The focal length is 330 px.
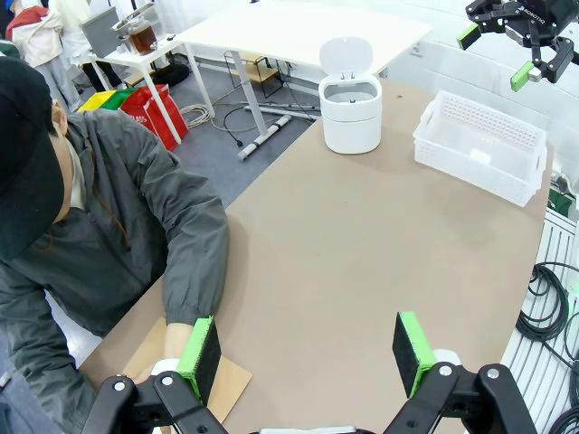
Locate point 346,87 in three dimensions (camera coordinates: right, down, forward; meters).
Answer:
(0.133, -0.307, 0.697)

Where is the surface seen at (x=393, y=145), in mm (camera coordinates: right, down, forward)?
(242, -176, 714)

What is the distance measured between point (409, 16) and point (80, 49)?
2838mm

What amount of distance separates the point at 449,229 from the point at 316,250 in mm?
254

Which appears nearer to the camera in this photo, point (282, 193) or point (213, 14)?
point (282, 193)

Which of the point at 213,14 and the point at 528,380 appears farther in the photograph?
the point at 213,14

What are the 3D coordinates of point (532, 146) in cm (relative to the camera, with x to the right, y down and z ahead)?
(57.5, -17.7, 60.8)

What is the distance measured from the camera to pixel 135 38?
174.2 cm

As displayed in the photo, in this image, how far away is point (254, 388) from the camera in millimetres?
458

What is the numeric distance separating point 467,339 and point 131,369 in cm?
57.0

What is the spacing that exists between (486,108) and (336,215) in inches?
17.66

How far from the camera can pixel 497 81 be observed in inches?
54.42

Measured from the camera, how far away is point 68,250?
0.505 meters

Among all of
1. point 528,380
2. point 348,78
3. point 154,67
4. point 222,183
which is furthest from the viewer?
point 154,67

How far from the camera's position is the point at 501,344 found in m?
0.420

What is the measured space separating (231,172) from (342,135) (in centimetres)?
152.1

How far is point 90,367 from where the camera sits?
1.671 ft

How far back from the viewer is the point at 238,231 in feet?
2.102

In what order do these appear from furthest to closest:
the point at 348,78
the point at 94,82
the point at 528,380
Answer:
the point at 94,82 → the point at 348,78 → the point at 528,380

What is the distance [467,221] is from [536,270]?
277 mm

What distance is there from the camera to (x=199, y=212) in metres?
0.563

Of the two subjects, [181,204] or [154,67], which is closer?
[181,204]

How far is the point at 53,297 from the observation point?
20.54 inches
